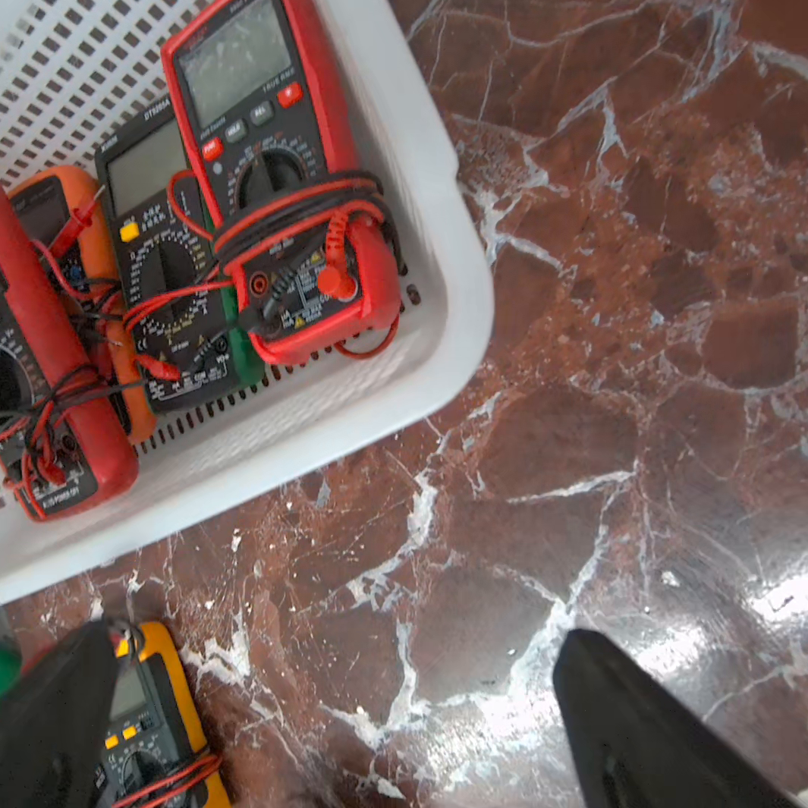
Going to the orange multimeter at pixel x=57, y=208 and then back again, does the gripper move rightward first, in the camera's view?
[A] no
[B] yes
[A] no
If a hand at the photo's centre reaches for the yellow-cased multimeter at pixel x=153, y=736, does it go left or right?
[A] right
[B] left
[B] left
If you crop this photo a little at a time from the bottom edge, which of the yellow-cased multimeter at pixel x=153, y=736 or the orange multimeter at pixel x=57, y=208 gets cut off first?
[A] the orange multimeter
[B] the yellow-cased multimeter
[B] the yellow-cased multimeter
If this photo were placed immediately to the left of another photo, would the orange multimeter at pixel x=57, y=208 be closer to the join than to this photo's outer edge?
[A] no
[B] yes
[A] no
